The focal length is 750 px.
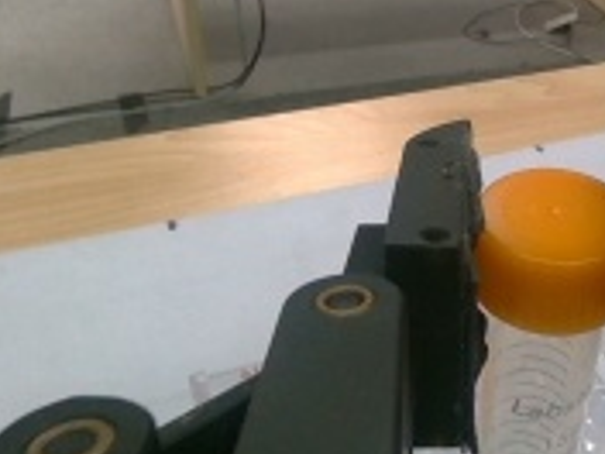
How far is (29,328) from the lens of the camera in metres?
0.330

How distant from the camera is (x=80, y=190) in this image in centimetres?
42.6

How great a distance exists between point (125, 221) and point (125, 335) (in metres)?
0.095

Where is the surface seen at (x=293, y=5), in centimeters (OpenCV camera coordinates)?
(-1.9, -59.2, 201.1)

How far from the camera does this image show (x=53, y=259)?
0.358 meters

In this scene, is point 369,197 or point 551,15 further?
point 551,15

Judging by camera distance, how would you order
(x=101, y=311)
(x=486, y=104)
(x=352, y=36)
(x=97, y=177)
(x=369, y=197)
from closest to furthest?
(x=101, y=311)
(x=369, y=197)
(x=97, y=177)
(x=486, y=104)
(x=352, y=36)

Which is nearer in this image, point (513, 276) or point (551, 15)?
point (513, 276)

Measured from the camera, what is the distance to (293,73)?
5.706 feet

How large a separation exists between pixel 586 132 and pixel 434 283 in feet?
1.356

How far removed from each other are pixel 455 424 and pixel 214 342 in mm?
244

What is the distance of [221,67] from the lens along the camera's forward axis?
5.848ft

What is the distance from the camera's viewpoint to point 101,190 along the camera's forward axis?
425mm

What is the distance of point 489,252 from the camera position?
92mm

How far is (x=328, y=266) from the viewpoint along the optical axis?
346 mm

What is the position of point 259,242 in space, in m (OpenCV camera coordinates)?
(-0.018, 0.007, 0.360)

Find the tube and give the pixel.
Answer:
[534, 448]

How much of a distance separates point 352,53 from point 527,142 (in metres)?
1.411
